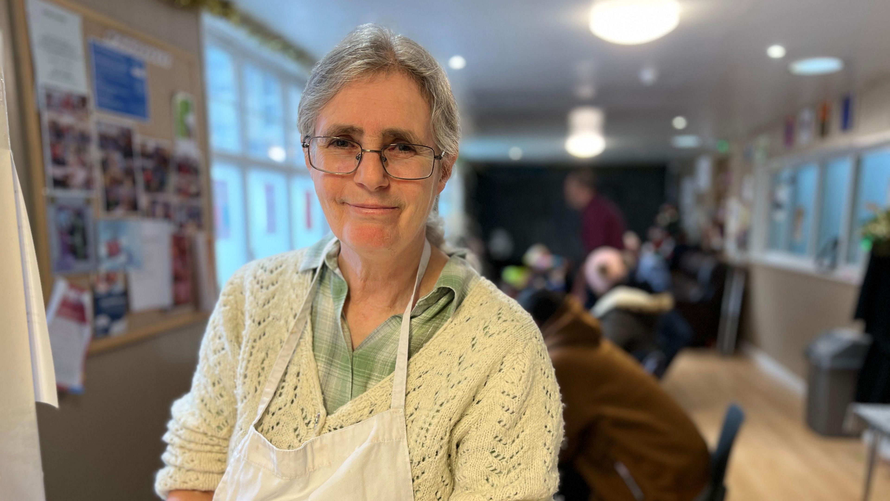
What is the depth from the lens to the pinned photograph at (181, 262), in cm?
233.4
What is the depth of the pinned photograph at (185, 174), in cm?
234.8
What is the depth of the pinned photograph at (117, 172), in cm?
196.3
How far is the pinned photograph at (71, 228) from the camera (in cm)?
176.5
